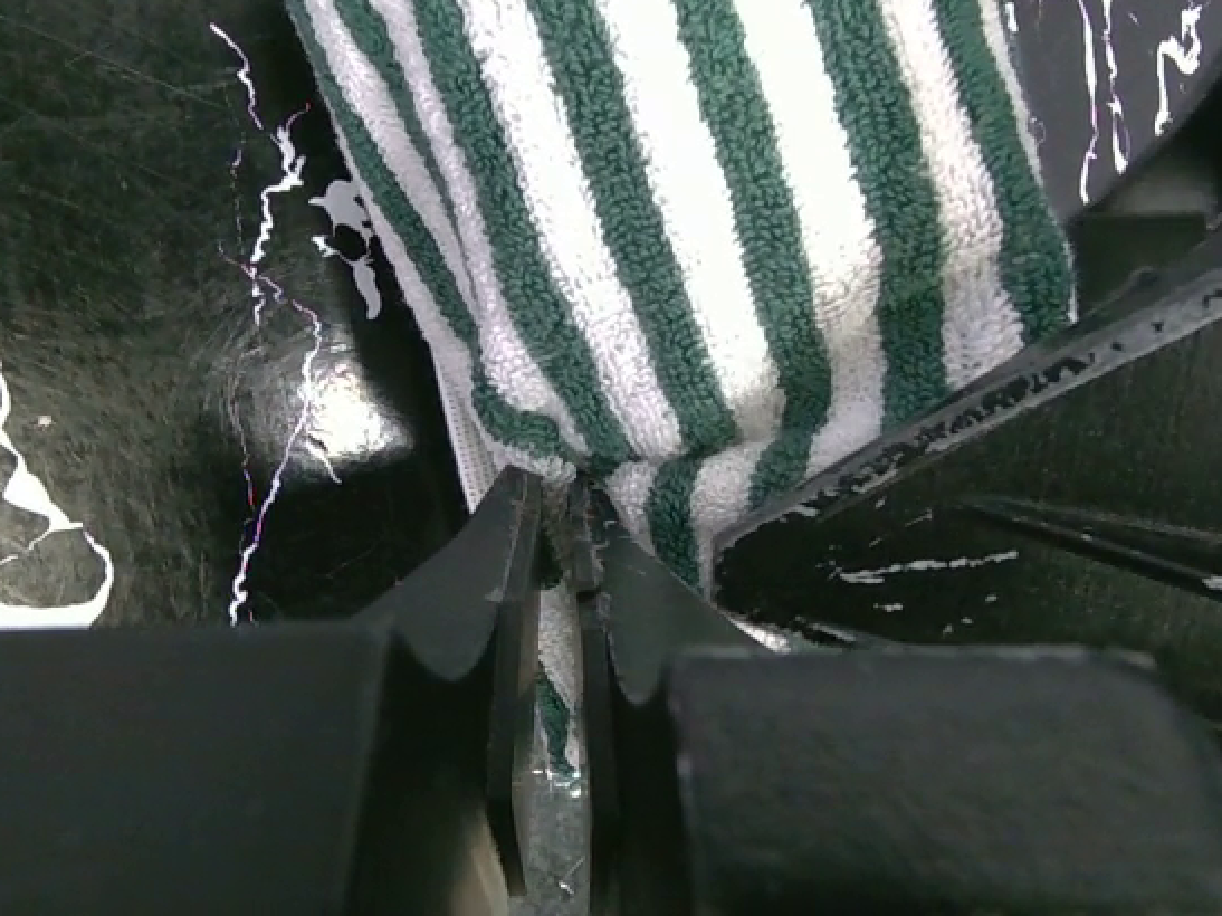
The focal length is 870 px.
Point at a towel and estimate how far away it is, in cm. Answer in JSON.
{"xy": [678, 106], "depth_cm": 11.5}
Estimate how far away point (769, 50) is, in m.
0.113
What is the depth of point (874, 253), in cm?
11.9
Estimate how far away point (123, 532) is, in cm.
14.8
